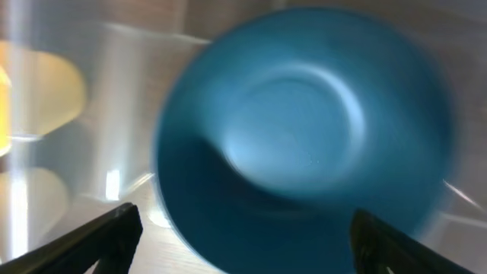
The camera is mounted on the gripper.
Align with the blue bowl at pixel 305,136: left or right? right
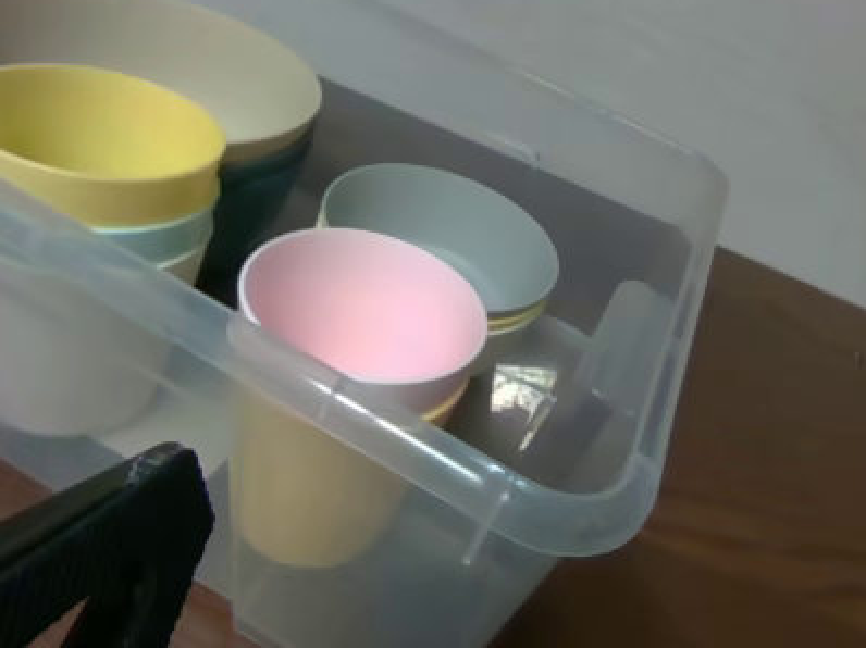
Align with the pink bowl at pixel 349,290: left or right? left
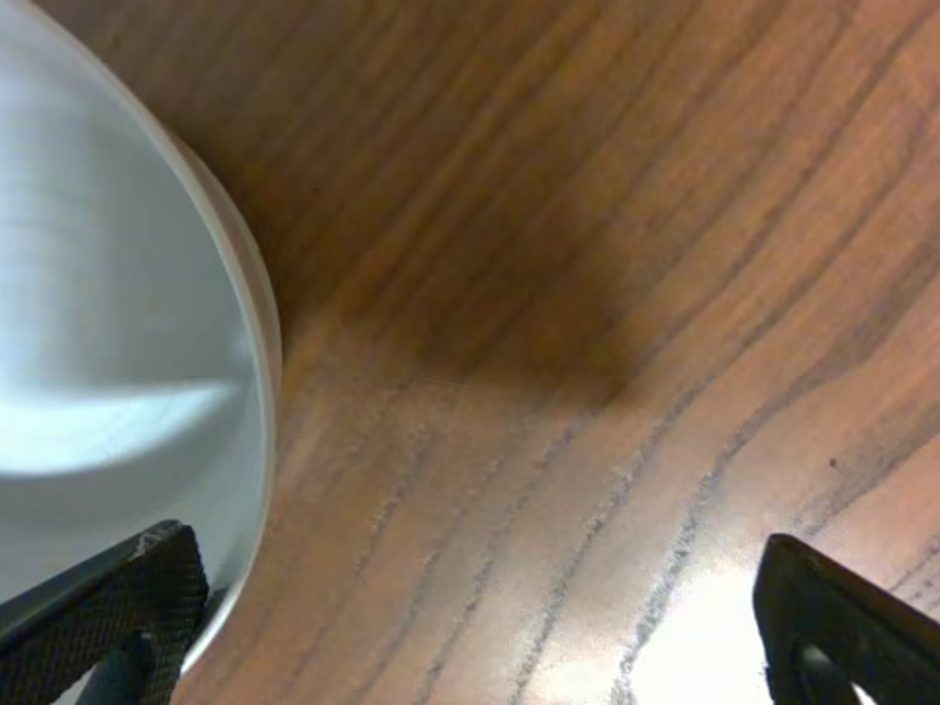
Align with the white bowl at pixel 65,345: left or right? left
